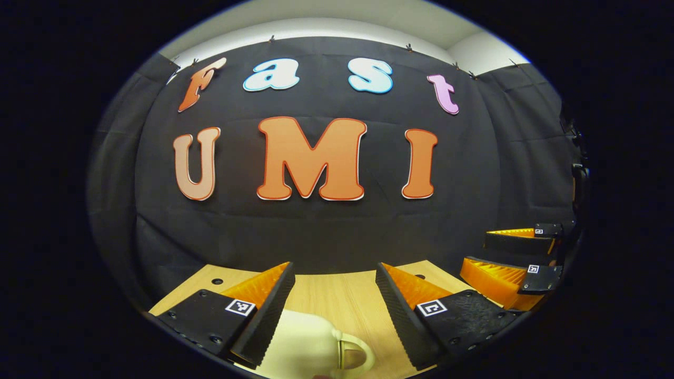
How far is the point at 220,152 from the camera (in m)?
0.524

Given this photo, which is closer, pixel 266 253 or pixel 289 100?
pixel 289 100

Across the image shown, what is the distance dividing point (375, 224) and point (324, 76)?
74.1cm

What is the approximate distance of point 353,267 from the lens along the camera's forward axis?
725mm

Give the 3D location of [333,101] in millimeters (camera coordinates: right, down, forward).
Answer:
(-13, -397, 557)

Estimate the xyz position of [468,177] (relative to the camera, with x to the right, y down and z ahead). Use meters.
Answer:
(0.735, -0.103, 0.721)

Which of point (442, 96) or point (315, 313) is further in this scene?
point (442, 96)

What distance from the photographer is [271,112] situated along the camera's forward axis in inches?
20.67

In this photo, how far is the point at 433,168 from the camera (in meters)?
0.682

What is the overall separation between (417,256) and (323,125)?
0.853m

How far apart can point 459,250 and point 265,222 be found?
1.119 metres

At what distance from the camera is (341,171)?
615 millimetres

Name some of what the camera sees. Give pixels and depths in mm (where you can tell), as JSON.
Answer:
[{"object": "cream suitcase", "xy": [308, 341]}, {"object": "wooden table", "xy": [337, 295], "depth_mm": 554}]

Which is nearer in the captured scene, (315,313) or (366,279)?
(315,313)

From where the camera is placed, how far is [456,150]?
2.290 feet

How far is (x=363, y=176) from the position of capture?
0.636 m

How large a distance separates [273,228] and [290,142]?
14.94 inches

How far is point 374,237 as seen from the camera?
27.84 inches
